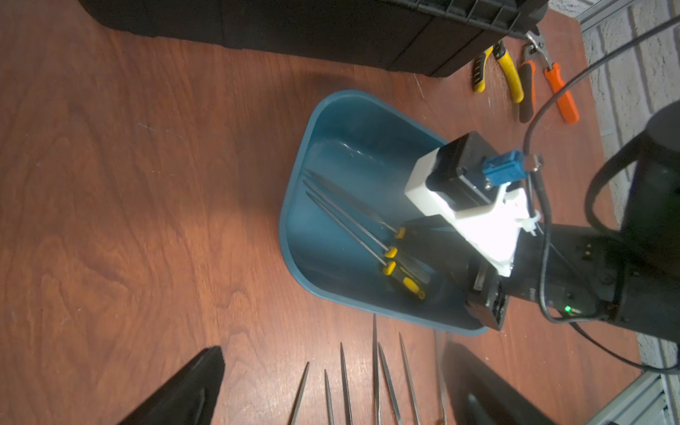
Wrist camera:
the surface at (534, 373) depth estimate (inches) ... 14.1
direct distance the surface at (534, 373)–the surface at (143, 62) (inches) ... 23.6
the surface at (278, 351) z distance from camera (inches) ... 8.8
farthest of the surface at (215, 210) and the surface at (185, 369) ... surface at (215, 210)
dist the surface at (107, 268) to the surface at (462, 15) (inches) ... 13.9
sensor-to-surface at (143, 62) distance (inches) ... 8.0
